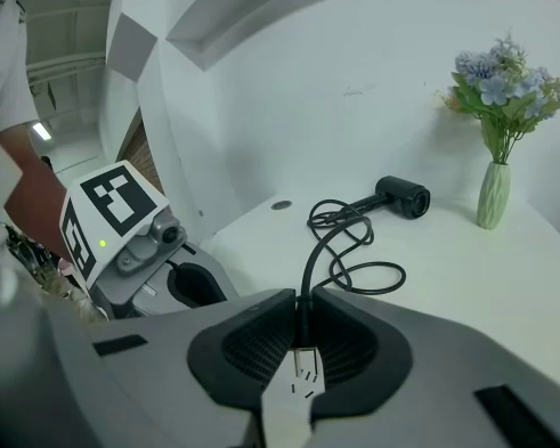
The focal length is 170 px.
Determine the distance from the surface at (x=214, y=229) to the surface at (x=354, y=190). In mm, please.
614 mm

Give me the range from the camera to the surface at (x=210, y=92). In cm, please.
61.2 cm

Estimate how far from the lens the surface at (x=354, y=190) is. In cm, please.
46.2 cm

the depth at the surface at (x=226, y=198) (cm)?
78.8 cm

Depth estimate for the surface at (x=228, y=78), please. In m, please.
0.527 m

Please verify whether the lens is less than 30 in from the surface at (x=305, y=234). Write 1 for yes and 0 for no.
1

